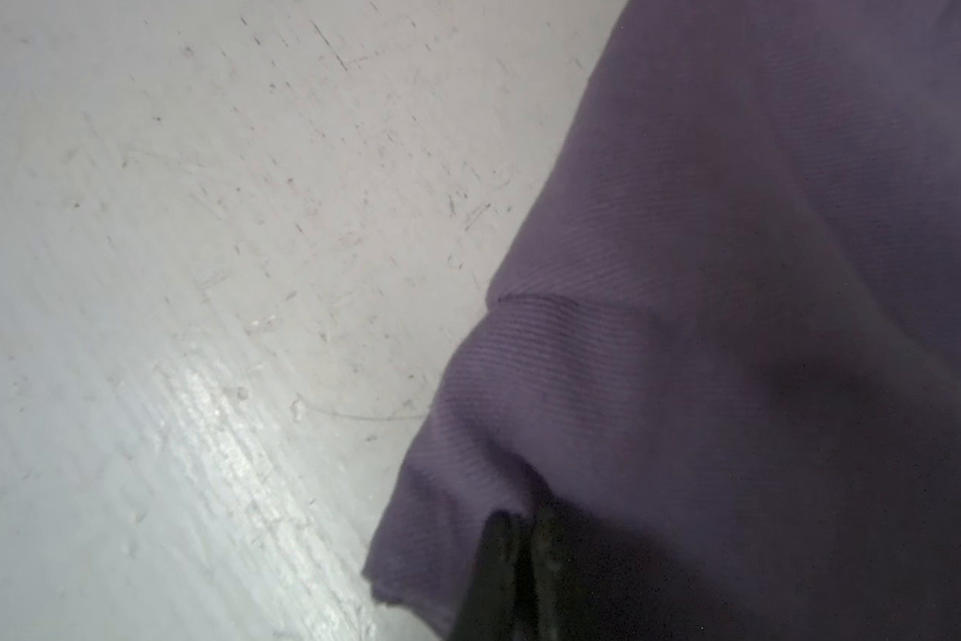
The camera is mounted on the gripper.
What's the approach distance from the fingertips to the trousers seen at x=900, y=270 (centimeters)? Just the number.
5.0
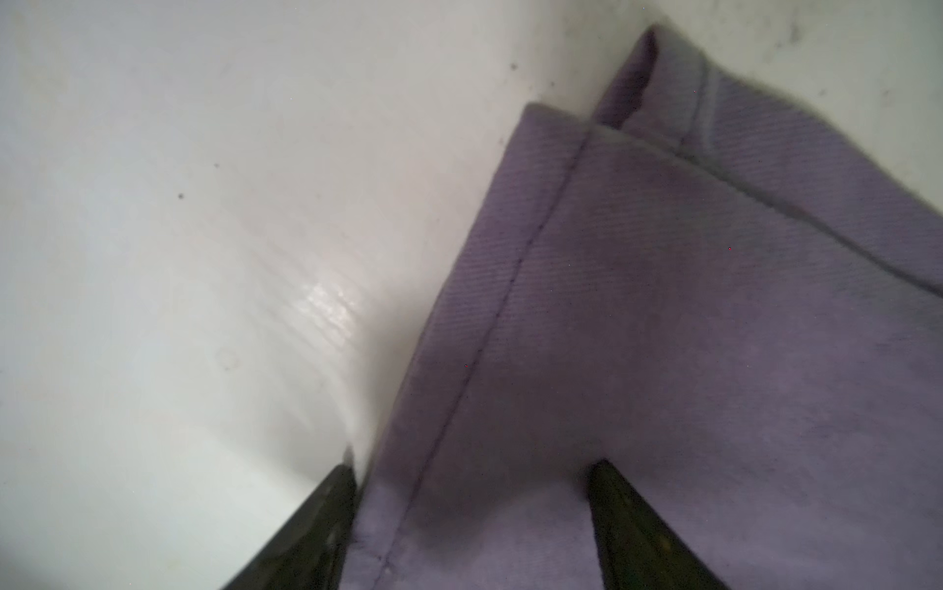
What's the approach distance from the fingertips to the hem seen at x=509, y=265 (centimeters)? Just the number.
0.7
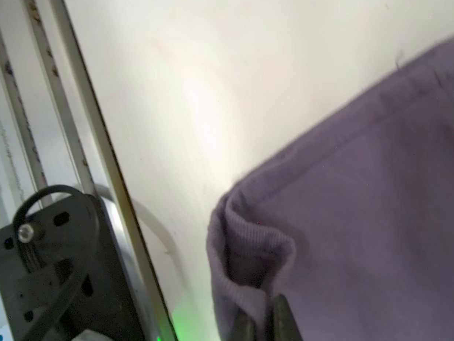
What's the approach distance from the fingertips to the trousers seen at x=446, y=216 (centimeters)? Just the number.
3.1
